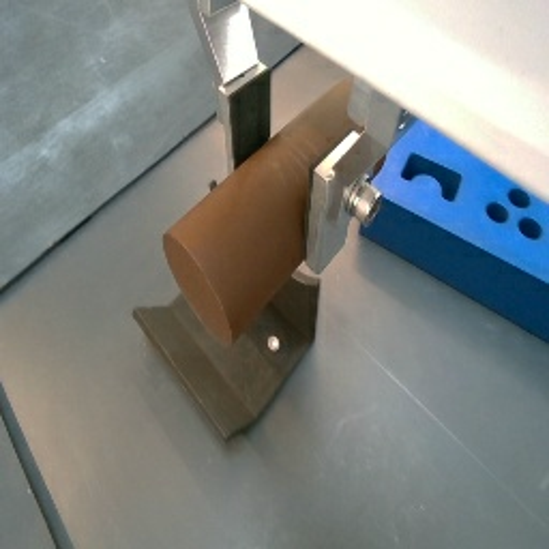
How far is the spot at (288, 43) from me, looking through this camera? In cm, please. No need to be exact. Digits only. 50
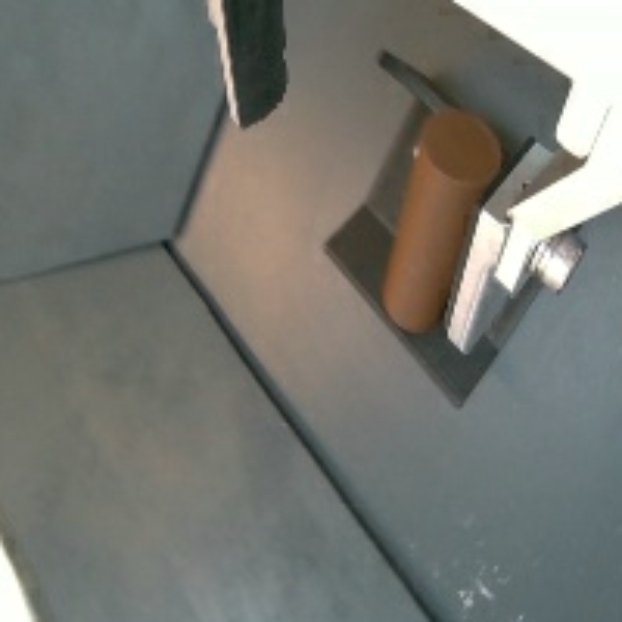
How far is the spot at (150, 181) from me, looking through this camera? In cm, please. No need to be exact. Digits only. 43
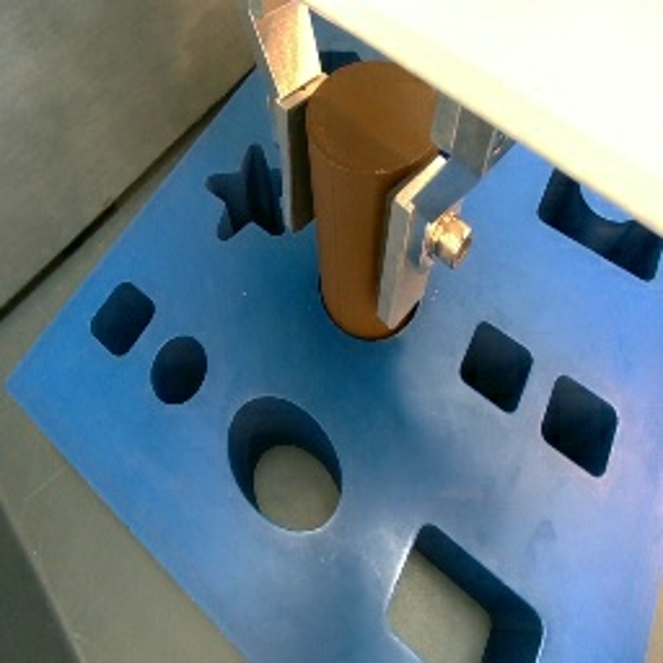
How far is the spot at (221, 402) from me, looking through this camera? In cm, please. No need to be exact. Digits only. 16
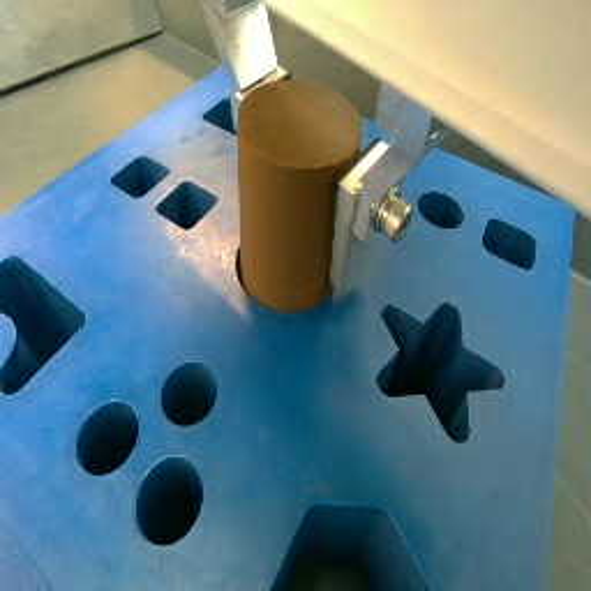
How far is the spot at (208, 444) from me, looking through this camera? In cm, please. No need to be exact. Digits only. 11
